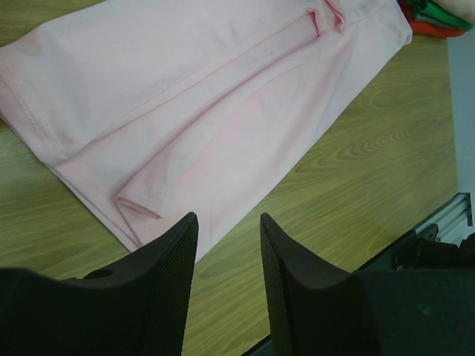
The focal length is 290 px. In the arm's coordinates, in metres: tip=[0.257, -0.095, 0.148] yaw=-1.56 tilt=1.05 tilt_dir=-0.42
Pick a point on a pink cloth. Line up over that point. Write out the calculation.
Pink cloth: at (168, 109)
Spot straight below the gripper: (146, 206)
Offset right in the image ≈ 0.022 m
Offset up in the image ≈ 0.090 m
Image right, in the arm's axes = (cos(yaw), sin(yaw)) = (cos(-1.56), sin(-1.56)) = (0.011, -1.000)
Image up, in the arm's axes = (-sin(yaw), cos(yaw)) = (1.000, 0.011)
Move = offset right × image right + offset up × image up = 0.022 × (0.011, -1.000) + 0.090 × (1.000, 0.011) = (0.090, -0.021) m
New position = tip + move = (0.257, -0.095) + (0.090, -0.021) = (0.347, -0.116) m
Length of the move = √(0.090² + (-0.021)²) = 0.092 m
Lined up already (within 0.02 m)? 0.092 ≥ 0.02, so no
